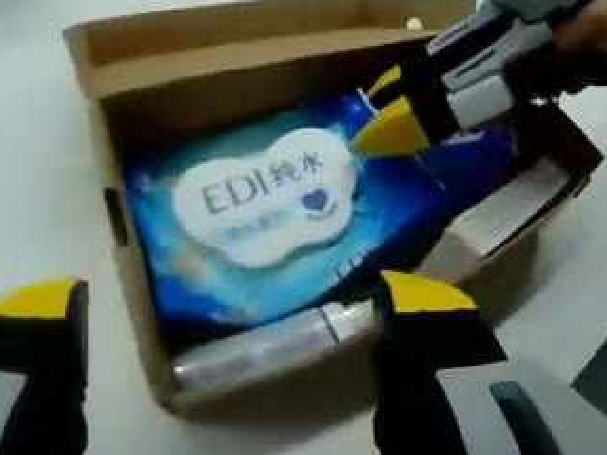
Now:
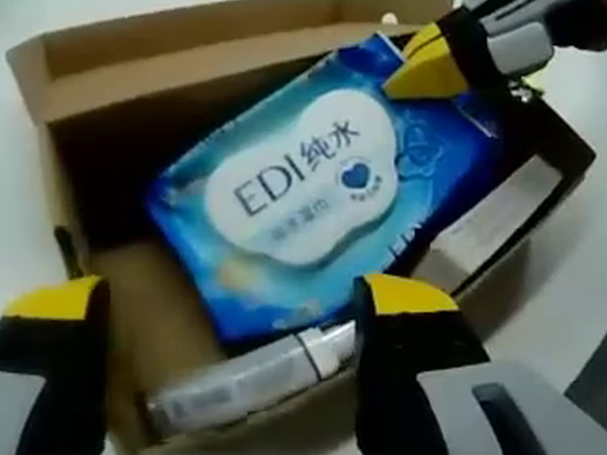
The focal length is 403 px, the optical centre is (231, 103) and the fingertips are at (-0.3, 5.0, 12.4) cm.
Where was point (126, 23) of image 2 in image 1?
[167, 16]
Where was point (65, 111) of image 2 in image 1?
[116, 88]
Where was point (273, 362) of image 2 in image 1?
[296, 335]
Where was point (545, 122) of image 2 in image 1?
[557, 124]
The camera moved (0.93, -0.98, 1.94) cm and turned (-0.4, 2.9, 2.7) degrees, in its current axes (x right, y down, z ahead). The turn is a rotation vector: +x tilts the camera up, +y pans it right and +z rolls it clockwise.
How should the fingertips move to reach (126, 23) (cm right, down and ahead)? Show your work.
Match in image 1: (167, 16)
Lens distortion: too large to triangulate
Estimated depth ≈ 33.4 cm
Right of the camera ≈ -9.1 cm
Down from the camera ≈ -6.8 cm
From the fingertips = (right, down, depth) − fingertips = (-9.1, -6.8, 33.4) − (-0.3, 5.0, 12.4) = (-8.8, -11.8, 21.0) cm
Between the fingers? no
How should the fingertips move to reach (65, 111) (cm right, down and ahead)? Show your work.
Match in image 1: (116, 88)
Lens distortion: too large to triangulate
Estimated depth ≈ 19.1 cm
Right of the camera ≈ -8.4 cm
Down from the camera ≈ 0.4 cm
From the fingertips = (right, down, depth) − fingertips = (-8.4, 0.4, 19.1) − (-0.3, 5.0, 12.4) = (-8.1, -4.6, 6.7) cm
Between the fingers? no
